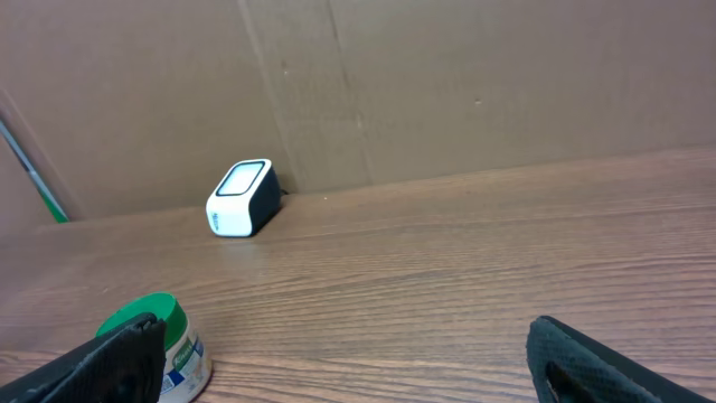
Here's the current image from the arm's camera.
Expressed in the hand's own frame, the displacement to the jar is 143 mm to the left, 184 mm down and 147 mm forward.
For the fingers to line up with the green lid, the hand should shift 173 mm to the left.
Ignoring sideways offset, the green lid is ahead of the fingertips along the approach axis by 177 mm.
